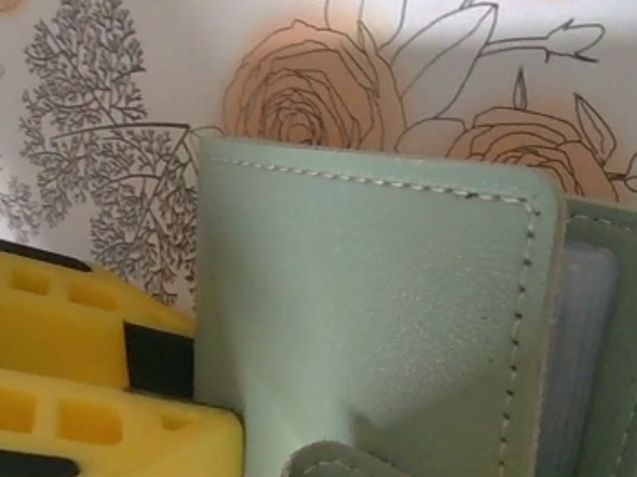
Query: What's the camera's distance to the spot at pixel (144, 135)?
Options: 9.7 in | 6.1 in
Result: 6.1 in
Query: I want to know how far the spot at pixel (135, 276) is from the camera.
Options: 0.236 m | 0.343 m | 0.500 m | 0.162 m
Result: 0.162 m
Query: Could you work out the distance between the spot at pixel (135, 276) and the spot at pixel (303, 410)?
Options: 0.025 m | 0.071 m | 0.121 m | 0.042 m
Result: 0.071 m
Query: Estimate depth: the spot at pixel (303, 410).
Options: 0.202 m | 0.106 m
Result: 0.106 m
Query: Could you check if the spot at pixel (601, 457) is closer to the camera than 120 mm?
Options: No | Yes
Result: Yes
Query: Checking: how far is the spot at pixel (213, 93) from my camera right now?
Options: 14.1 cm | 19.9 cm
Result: 14.1 cm
